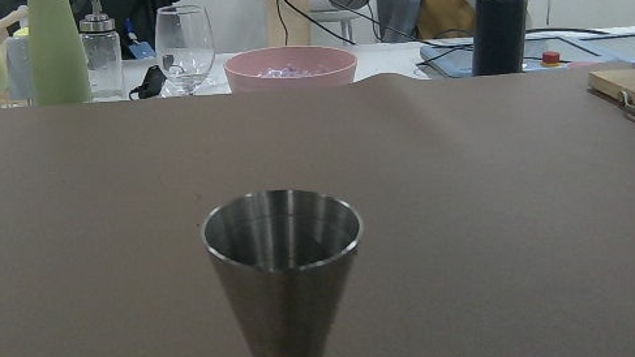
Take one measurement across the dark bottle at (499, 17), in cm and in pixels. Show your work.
Actual span: about 6.5 cm
Edge pixels: (476, 16), (524, 20)
Apparent span = sqrt((524 - 476)^2 + (20 - 16)^2) = 48 px
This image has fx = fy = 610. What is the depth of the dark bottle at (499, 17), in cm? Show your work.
Depth = focal length * actual span / apparent span = 610 * 6.5 / 48 = 82.6 cm
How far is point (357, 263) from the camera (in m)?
0.37
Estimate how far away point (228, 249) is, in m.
0.19
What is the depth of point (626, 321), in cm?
30.4
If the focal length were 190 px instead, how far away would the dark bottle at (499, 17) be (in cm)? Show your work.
Depth = focal length * actual span / apparent span = 190 * 6.5 / 48 = 25.7 cm
